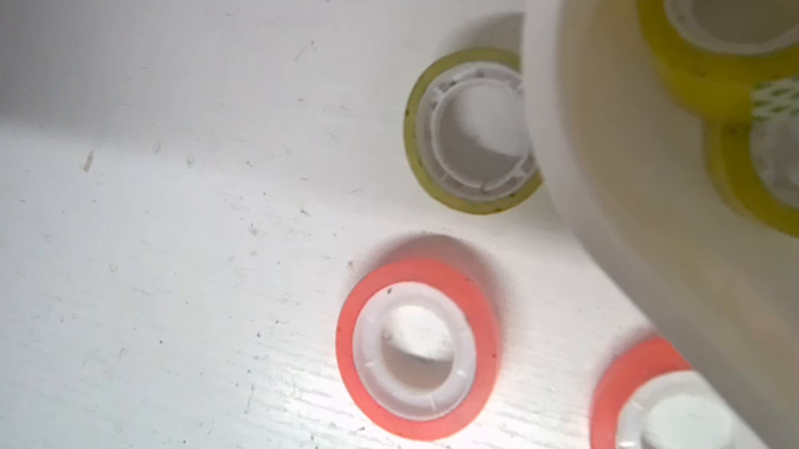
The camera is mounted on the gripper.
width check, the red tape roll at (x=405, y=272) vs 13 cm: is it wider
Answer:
No.
